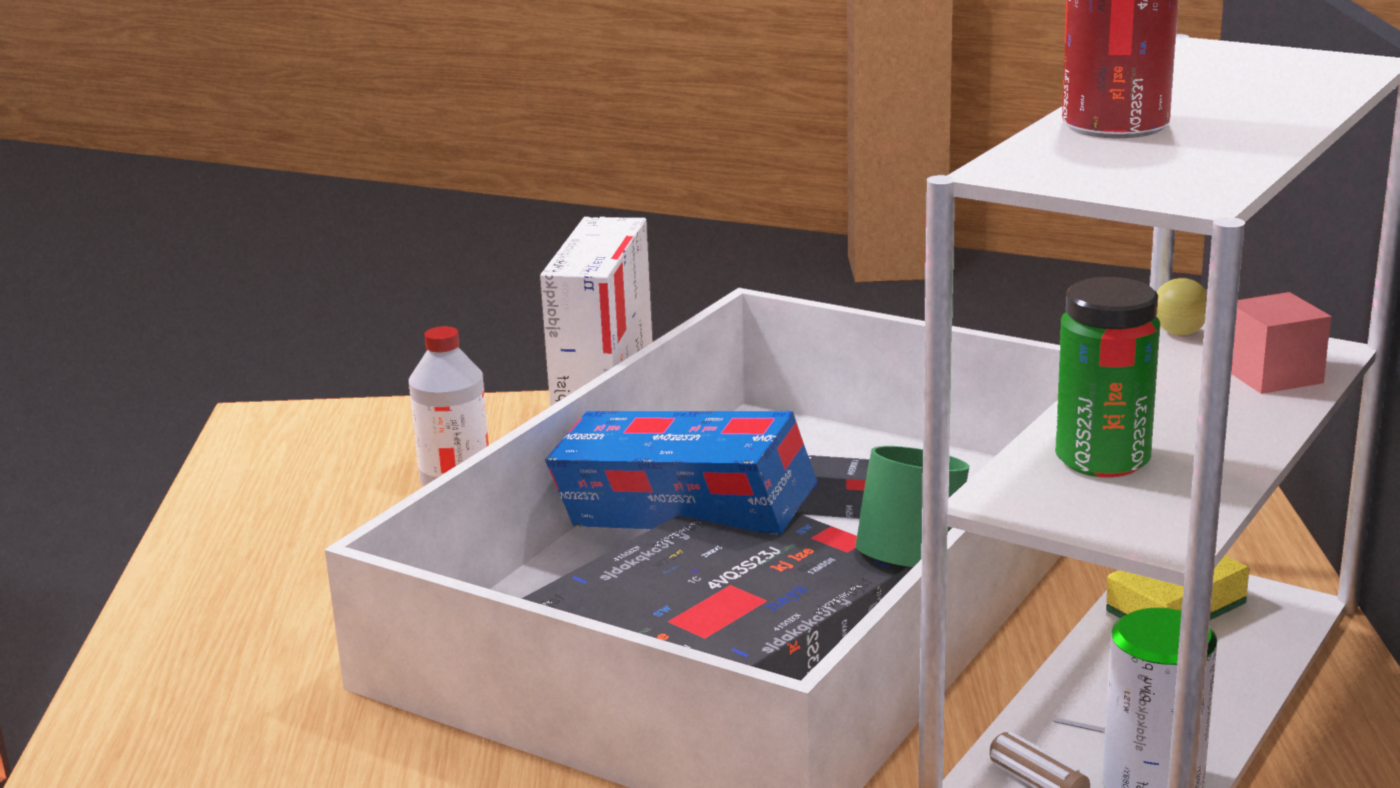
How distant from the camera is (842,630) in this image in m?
1.35

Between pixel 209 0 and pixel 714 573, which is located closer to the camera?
pixel 714 573

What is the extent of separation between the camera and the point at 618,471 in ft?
4.90

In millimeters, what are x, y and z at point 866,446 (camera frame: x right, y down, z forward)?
(157, 50, 1735)

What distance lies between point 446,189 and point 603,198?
0.52 m

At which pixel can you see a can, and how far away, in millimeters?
(1148, 700), 1162 millimeters

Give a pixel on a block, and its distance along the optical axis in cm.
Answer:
[1280,343], 127.1 cm

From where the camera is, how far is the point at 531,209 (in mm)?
5198

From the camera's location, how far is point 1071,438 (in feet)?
3.84

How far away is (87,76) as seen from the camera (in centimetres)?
583.7

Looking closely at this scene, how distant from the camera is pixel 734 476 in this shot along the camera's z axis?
143.5cm

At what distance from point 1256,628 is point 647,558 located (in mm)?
470

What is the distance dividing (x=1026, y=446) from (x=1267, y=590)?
35.3 cm

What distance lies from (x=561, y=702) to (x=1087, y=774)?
0.36 metres

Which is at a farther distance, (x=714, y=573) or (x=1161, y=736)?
(x=714, y=573)

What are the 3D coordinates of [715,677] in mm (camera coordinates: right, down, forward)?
(10, 182, 1181)

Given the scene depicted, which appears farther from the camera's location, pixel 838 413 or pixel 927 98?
pixel 927 98

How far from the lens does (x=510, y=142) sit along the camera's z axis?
5.25 meters

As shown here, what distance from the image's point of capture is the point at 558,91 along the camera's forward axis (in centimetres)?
511.2
